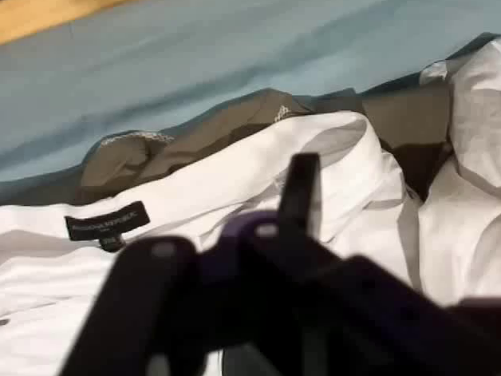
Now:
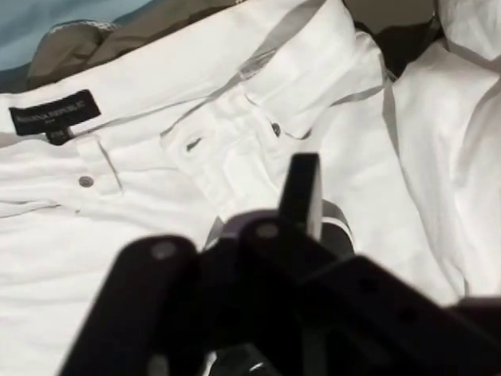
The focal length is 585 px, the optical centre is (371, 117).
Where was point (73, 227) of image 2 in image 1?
hidden
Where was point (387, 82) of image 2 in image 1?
[407, 198]
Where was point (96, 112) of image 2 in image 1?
[146, 221]
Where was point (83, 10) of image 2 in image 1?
[133, 123]
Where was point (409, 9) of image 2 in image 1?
[425, 130]
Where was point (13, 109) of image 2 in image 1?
[68, 218]
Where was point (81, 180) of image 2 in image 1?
hidden
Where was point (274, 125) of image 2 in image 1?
hidden
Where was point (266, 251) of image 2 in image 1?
on the gripper
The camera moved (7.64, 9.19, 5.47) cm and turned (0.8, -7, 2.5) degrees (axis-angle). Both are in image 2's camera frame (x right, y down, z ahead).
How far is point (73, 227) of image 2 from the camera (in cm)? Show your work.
In image 1: hidden, so can't triangulate
Estimated depth ≈ 44.3 cm
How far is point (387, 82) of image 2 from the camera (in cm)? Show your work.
In image 1: (407, 198)
Lens distortion: small
Without the rotation = (407, 198) rotated by (-0.8, 7, -2.5) degrees = (484, 204)
Parallax in y = 204 - 82 = 122 px
Pixels from centre = 204 - 117 = 87 px
Depth = (focal length * move down - pixels from centre * move ahead) / parallax = (585 * 9.19 - 87 * 5.47) / 122 = (5376.15 - 475.89) / 122 = 4900.26 / 122 = 40.2 cm
